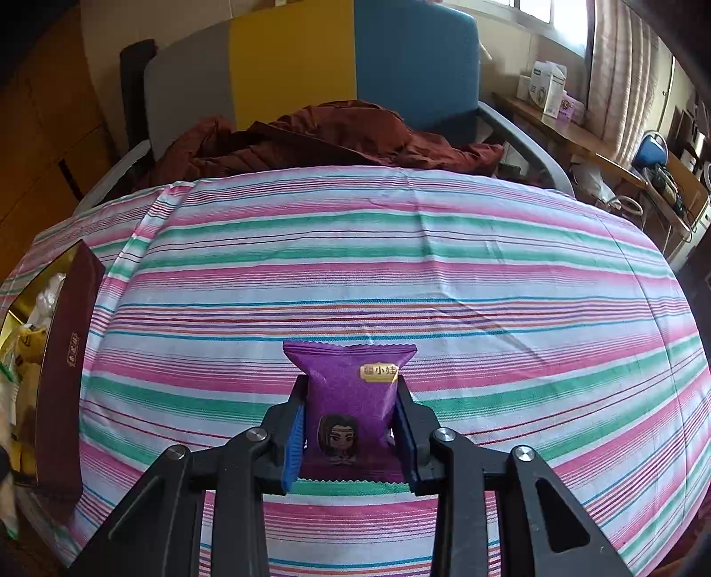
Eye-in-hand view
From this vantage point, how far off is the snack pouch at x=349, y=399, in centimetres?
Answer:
9.6
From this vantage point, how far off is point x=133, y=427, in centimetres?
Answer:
14.3
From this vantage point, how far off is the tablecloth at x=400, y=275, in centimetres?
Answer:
21.7
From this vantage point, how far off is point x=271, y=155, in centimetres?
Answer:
38.4
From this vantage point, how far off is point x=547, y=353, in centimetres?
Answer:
17.5
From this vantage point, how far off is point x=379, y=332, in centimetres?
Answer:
19.1
